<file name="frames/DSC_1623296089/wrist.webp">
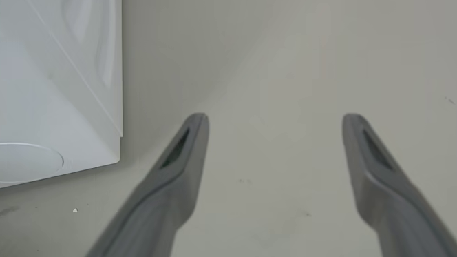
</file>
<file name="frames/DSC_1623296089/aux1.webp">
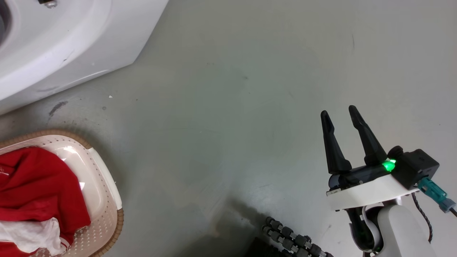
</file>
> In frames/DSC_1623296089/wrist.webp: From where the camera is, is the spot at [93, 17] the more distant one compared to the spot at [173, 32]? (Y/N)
N.
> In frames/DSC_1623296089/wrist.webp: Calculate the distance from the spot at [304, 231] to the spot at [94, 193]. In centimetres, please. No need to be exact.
31 cm.
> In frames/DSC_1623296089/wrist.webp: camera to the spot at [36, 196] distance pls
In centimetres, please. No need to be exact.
54 cm.
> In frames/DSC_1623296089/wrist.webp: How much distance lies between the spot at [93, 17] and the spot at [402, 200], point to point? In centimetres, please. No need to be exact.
55 cm.
